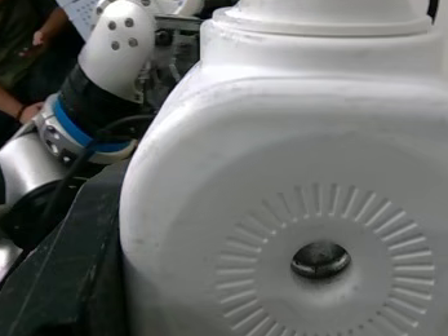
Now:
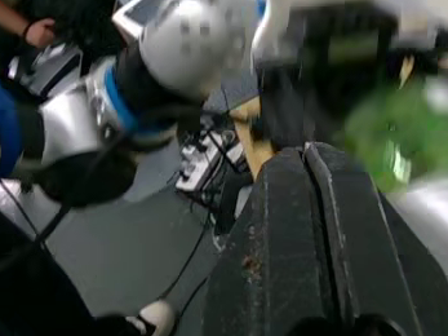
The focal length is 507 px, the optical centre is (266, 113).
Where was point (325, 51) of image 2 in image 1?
moved
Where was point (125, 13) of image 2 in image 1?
hidden
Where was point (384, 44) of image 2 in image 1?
moved
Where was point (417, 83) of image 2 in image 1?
moved
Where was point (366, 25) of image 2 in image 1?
moved
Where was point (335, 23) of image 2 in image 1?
moved
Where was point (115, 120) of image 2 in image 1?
moved
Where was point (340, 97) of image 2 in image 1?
moved
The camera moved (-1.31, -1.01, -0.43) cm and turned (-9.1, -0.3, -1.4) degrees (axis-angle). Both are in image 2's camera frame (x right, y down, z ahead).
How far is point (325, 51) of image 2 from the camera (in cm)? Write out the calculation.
In image 1: it moved, so can't triangulate
Depth by eye ~ 19.2 cm
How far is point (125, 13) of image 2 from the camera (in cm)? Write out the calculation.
In image 1: hidden, so can't triangulate
Depth by eye ~ 115.0 cm
